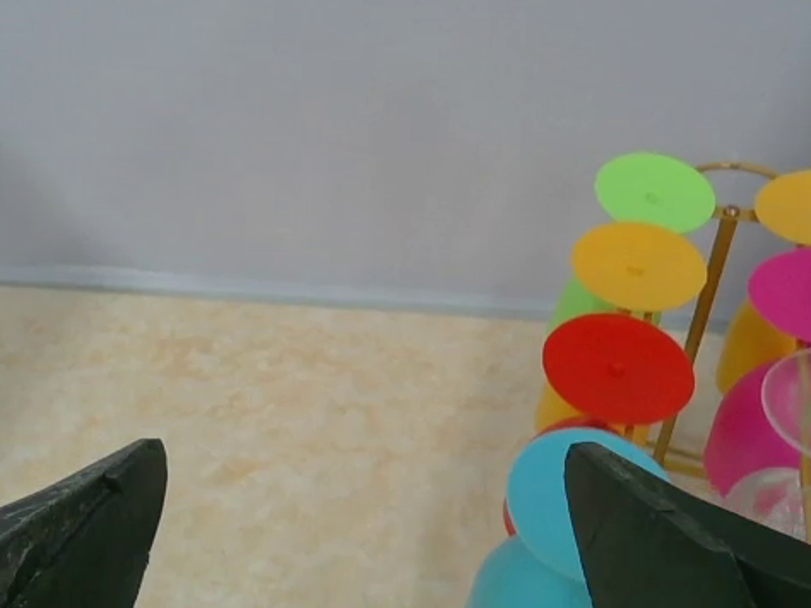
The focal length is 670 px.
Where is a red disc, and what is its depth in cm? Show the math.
Pixel: (613, 365)
Endpoints: (544, 369), (692, 369)
Span in the image = 692 - 544 = 148 px
Actual span ≈ 7.4 cm
Depth = focal length · actual span / span in the image = 670 · 7.4 / 148 = 33.5 cm
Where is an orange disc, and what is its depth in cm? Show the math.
Pixel: (640, 266)
Endpoints: (574, 267), (705, 267)
Span in the image = 705 - 574 = 131 px
Actual span ≈ 7.3 cm
Depth = focal length · actual span / span in the image = 670 · 7.3 / 131 = 37.3 cm
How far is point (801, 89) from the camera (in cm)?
59.7
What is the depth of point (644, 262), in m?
0.38
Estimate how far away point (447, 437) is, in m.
0.72
